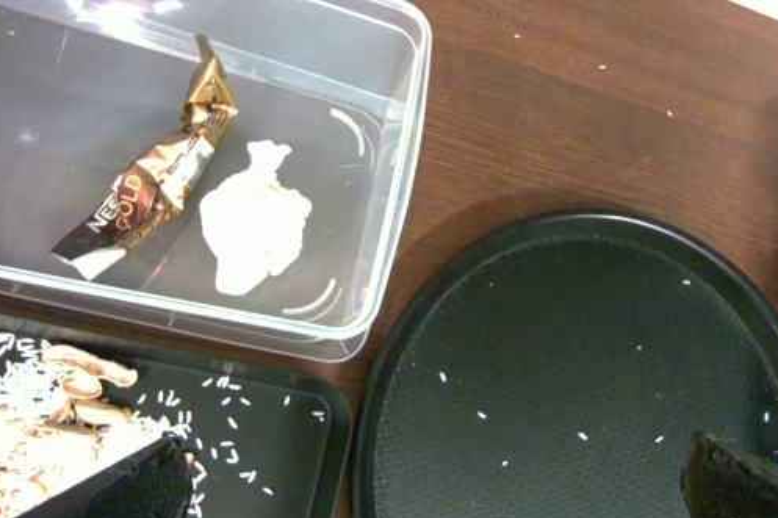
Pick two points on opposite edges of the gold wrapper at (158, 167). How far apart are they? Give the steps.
Actual size ≈ 14.1 cm
Endpoints: (86, 275), (225, 71)
Apparent size = √((225 − 86)² + (275 − 71)²) = 247 px
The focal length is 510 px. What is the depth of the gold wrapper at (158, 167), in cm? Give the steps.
Depth = focal length × actual size ÷ apparent size = 510 × 14.1 ÷ 247 = 29.1 cm
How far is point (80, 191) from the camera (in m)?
0.31
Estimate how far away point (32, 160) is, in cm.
30.6
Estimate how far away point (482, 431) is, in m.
0.34
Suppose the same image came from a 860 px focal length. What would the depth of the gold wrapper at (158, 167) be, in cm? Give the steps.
Depth = focal length × actual size ÷ apparent size = 860 × 14.1 ÷ 247 = 49.1 cm
